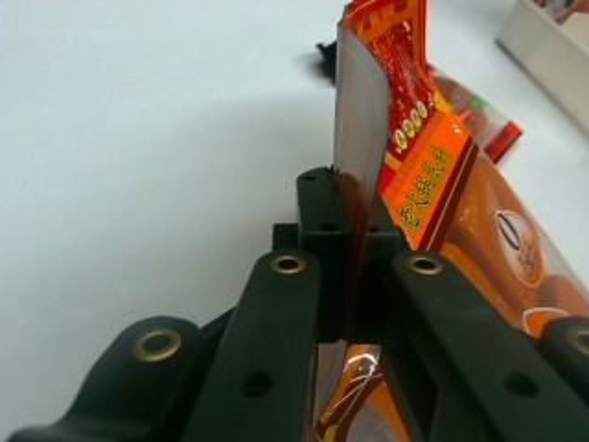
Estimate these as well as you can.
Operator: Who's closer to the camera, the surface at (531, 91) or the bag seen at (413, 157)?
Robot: The bag seen at (413, 157) is closer.
